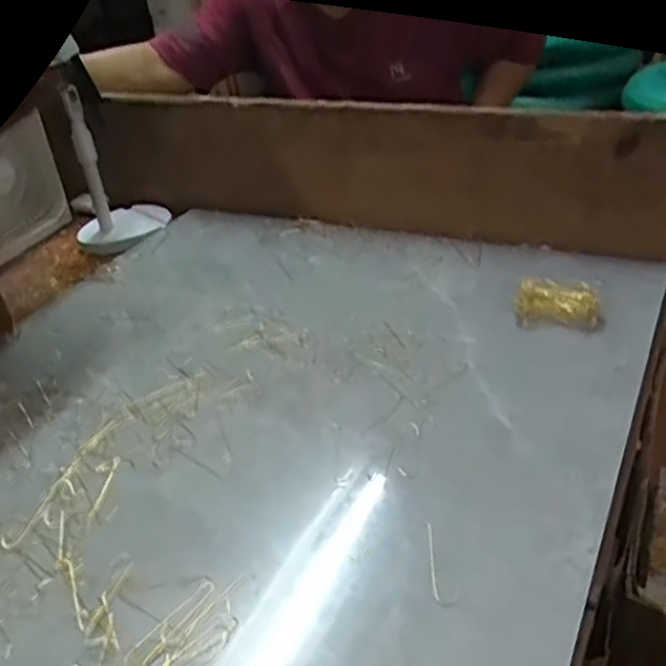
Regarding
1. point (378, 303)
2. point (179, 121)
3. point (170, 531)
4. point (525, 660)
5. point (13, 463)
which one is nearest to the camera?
point (525, 660)

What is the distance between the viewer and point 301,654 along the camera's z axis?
38.1 centimetres

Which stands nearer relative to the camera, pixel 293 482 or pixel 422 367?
pixel 293 482

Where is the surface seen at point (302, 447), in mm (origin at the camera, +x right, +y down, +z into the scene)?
(-23, 87, 523)

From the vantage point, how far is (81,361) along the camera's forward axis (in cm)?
67.3

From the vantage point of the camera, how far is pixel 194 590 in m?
0.424

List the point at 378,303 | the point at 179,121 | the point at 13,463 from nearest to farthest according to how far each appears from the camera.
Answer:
the point at 13,463
the point at 378,303
the point at 179,121

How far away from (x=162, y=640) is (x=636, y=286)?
0.508 metres

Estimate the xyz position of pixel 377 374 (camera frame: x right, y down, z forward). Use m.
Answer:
(0.038, 0.036, 0.598)

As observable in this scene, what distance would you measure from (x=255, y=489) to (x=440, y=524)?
0.134m

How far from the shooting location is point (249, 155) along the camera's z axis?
0.952m

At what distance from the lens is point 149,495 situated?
50.1cm

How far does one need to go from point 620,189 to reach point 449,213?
0.779 feet

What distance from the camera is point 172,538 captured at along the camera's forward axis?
46.2cm

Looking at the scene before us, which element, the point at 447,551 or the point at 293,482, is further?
the point at 293,482

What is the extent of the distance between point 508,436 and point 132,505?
277 mm

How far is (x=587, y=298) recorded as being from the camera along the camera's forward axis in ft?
2.056

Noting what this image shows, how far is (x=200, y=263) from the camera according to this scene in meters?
0.826

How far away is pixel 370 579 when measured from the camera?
417mm

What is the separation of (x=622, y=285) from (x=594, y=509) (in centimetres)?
26.7

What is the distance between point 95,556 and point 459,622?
9.38 inches

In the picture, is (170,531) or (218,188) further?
(218,188)

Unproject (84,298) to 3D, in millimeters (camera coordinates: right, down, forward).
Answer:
(-282, -39, 785)
